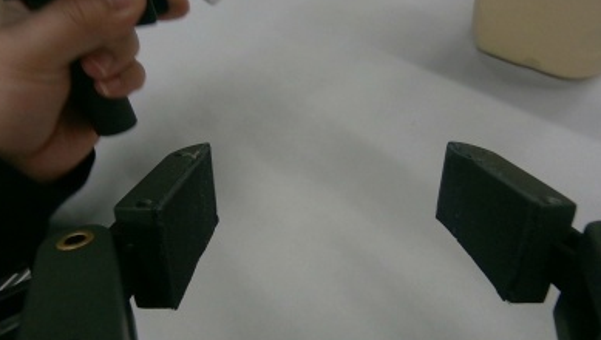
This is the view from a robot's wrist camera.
Estimate the distance between the camera and the point at <461, 121>.
Answer: Roughly 20.8 cm
Is the point at <408, 8> or the point at <291, 187> the nearer one?
Answer: The point at <291, 187>
What's the z-distance of the point at <142, 116> from the camera?
Answer: Roughly 30.6 cm
I'm wondering how far the point at <142, 116> is from the point at <291, 187>.
Answer: Roughly 17.2 cm
What distance separates the point at <518, 5> from the camera?
Answer: Roughly 18.0 cm
the depth at the point at <277, 294>?
Answer: Roughly 19.1 cm
Estimate how far from the lens the point at <254, 251> is.
Answer: Roughly 20.8 cm
